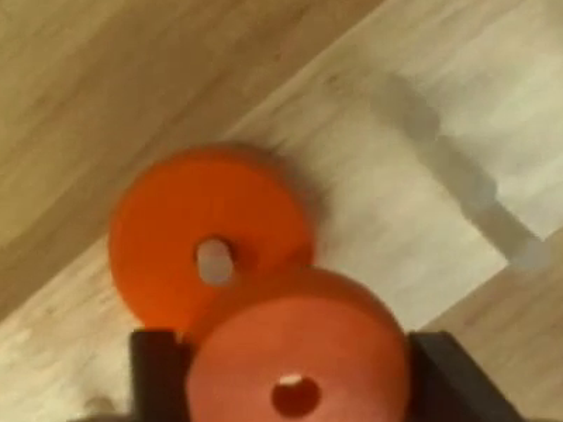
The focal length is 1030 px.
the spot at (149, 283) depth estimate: 18 cm.
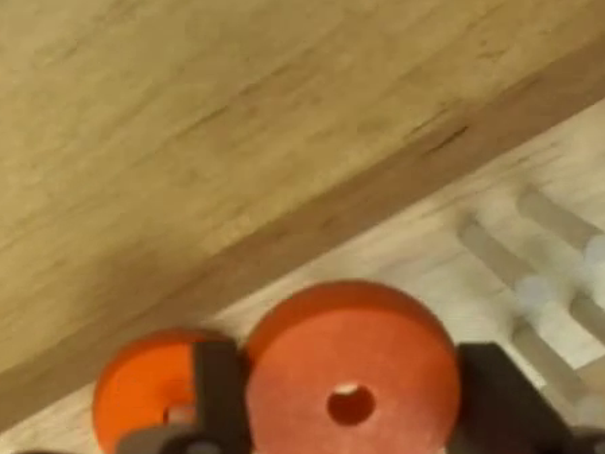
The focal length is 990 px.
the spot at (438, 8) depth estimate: 22 cm.
